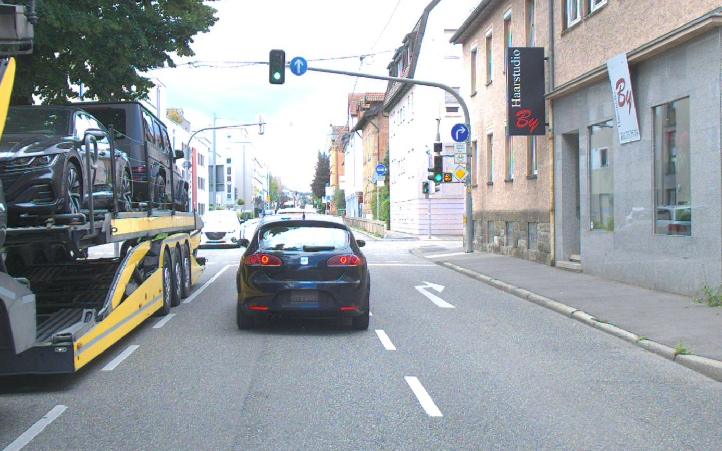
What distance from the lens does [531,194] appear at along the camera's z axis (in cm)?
2211

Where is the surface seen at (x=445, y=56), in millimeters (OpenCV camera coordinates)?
(4277, -8215, 42927)

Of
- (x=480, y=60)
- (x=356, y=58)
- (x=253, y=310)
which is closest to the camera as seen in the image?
(x=253, y=310)

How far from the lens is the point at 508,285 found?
1646 centimetres

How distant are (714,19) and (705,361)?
546cm

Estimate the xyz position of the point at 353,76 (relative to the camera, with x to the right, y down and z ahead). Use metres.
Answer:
(-0.22, -4.62, 27.31)

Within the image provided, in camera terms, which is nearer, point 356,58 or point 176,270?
point 176,270

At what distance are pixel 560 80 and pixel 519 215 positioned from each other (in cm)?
474

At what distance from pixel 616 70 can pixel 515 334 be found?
22.4 feet

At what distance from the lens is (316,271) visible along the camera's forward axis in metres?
10.1

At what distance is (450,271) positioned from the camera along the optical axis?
21.4 m

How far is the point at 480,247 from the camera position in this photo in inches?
1113

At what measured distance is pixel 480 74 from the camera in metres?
28.1

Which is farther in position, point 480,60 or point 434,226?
point 434,226

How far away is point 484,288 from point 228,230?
17.5 meters

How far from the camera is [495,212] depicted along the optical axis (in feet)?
85.1

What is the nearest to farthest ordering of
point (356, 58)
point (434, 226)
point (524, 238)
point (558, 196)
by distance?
point (558, 196) < point (524, 238) < point (356, 58) < point (434, 226)

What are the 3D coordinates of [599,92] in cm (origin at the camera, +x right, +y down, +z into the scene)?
(478, -254, 1696)

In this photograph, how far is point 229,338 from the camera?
10.1 meters

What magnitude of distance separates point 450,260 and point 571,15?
7.61m

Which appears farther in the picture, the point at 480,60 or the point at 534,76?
the point at 480,60

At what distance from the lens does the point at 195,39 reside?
16.9m

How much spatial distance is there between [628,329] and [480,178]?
17.8m
